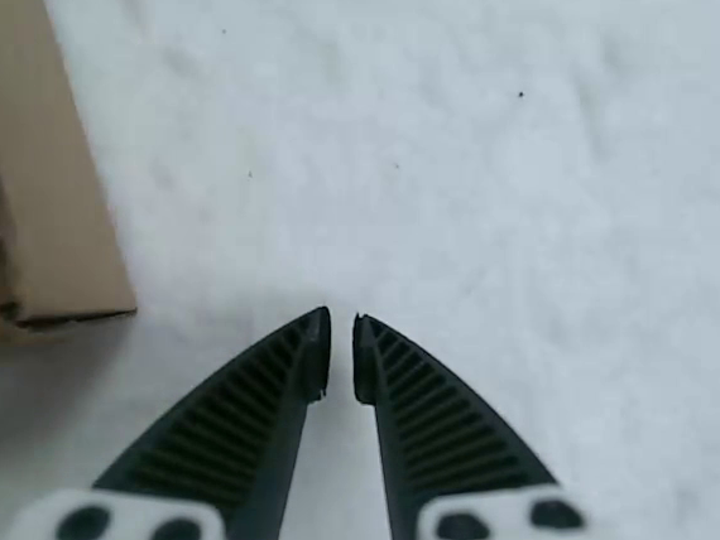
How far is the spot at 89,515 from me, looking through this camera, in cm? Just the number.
7.8

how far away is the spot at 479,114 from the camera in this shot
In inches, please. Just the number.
7.0

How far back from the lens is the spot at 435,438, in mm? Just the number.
97

